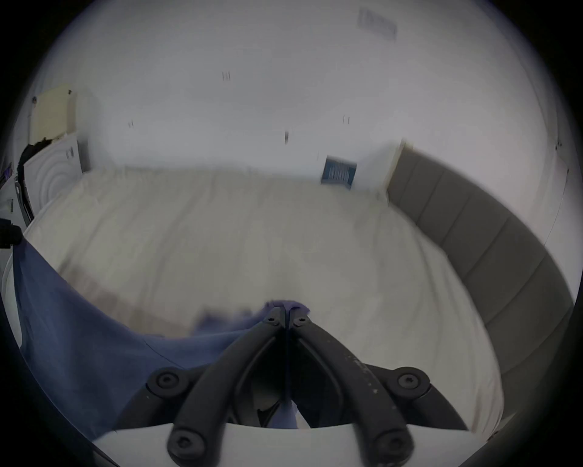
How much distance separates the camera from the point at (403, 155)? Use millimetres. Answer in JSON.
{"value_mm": 716}

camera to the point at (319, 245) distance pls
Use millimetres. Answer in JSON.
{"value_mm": 421}

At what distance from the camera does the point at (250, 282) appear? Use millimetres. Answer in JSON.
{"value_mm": 305}

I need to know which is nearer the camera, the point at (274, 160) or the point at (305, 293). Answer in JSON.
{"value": "point at (305, 293)"}

